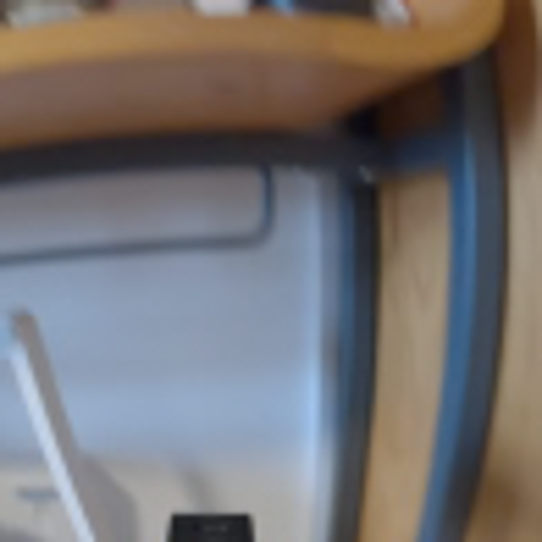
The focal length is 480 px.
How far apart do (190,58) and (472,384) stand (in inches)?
8.73

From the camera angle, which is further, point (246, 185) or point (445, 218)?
point (246, 185)

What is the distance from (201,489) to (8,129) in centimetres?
39.0

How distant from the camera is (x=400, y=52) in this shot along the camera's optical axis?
0.179m

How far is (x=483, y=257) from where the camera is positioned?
0.252m

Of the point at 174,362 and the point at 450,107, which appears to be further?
the point at 174,362

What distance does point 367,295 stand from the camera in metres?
0.429

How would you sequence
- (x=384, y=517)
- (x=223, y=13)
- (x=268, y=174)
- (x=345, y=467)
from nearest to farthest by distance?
(x=223, y=13) → (x=268, y=174) → (x=384, y=517) → (x=345, y=467)

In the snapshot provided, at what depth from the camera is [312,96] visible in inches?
9.55

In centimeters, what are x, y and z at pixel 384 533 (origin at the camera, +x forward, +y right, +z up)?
(40.5, 11.6, -24.3)

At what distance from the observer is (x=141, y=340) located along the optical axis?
0.437m

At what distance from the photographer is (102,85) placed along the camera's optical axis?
19.0 cm

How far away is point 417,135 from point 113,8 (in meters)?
0.242

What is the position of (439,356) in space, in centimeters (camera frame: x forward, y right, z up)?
(33.3, 12.4, -5.7)

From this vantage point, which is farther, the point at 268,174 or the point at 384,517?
the point at 384,517

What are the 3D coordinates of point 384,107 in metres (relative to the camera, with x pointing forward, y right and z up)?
(0.374, 0.094, 0.135)

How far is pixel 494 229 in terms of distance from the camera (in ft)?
0.833

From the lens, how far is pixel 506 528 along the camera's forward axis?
0.240 meters

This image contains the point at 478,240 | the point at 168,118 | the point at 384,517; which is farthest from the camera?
the point at 384,517

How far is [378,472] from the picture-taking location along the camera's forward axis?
1.399ft

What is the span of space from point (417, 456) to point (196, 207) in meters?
0.289

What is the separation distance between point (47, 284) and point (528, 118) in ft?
1.328

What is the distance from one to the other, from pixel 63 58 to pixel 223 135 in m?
0.170
